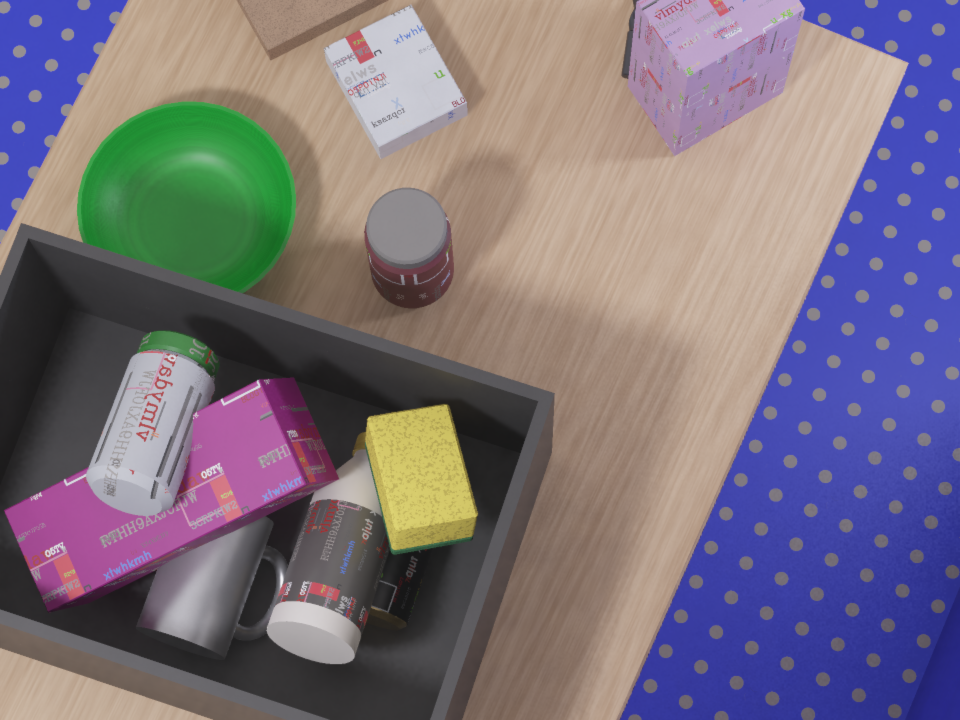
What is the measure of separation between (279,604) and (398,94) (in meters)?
0.414

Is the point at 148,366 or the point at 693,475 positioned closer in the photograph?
the point at 148,366

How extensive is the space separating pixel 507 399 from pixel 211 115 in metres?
0.350

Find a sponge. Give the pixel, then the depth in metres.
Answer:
(420, 479), 1.759 metres

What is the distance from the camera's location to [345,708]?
1859 mm

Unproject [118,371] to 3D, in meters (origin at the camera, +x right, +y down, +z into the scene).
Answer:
(-0.265, 0.008, 1.927)

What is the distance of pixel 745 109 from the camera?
196.2cm

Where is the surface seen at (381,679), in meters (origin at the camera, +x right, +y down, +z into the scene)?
(-0.070, 0.226, 1.864)

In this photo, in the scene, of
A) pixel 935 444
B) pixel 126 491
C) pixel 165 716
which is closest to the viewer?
pixel 126 491

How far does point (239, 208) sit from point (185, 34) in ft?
0.485

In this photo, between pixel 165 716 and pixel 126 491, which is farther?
pixel 165 716

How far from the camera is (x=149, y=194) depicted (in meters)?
1.961

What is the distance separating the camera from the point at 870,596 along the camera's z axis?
2.511 meters

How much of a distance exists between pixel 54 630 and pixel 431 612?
294 mm

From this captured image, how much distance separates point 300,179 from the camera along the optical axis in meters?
1.967

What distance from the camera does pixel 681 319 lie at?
6.345 ft

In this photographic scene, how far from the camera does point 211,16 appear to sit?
2.003m

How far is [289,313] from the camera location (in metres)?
1.762

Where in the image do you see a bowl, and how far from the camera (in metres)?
(190, 194), 1.961 metres
